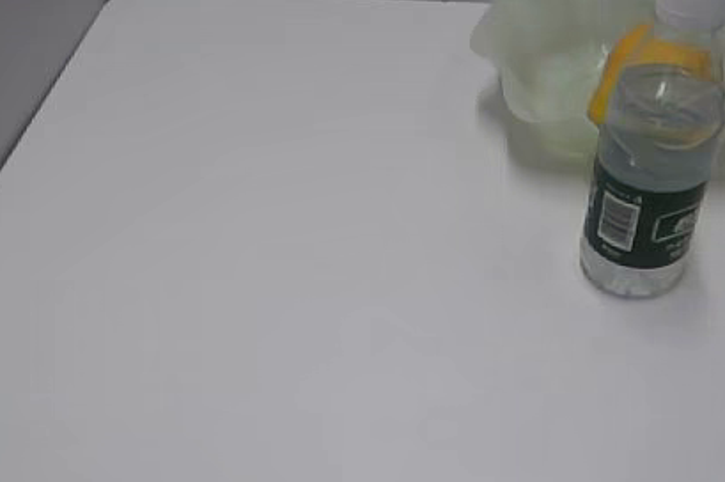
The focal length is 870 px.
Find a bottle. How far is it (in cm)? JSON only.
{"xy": [658, 139], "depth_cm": 40.5}
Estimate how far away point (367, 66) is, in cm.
62.4
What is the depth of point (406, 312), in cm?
46.7
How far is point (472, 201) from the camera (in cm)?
53.0
